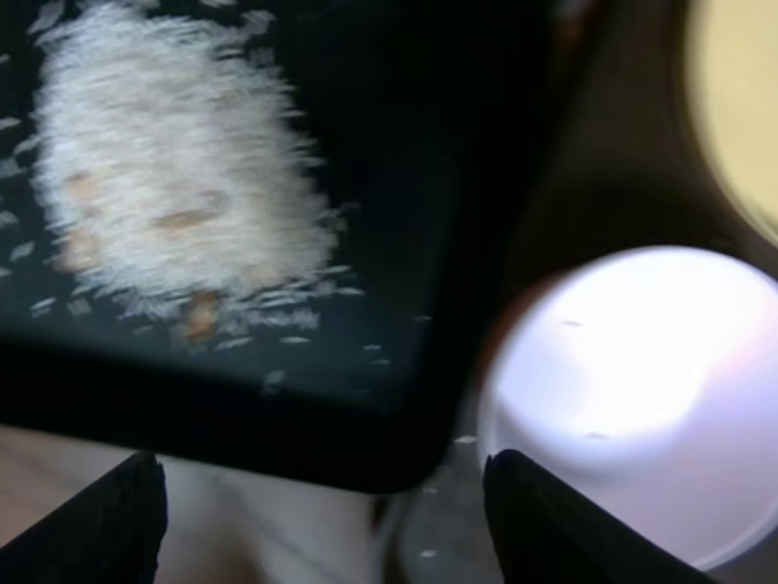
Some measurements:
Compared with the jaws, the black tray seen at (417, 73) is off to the right.
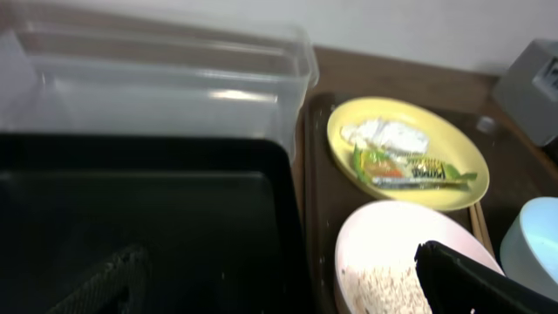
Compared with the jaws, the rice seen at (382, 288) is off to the right.
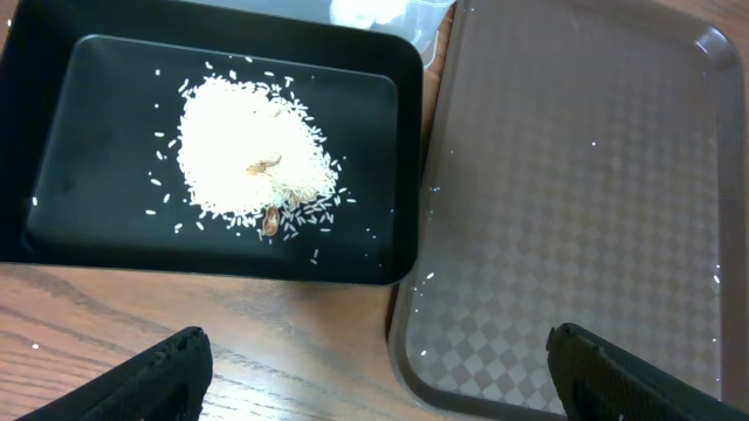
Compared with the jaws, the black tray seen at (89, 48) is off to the left.
